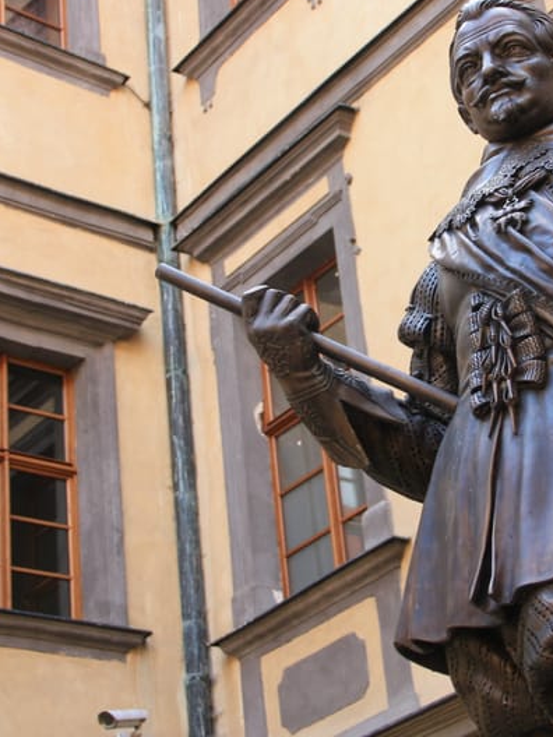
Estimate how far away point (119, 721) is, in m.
8.695
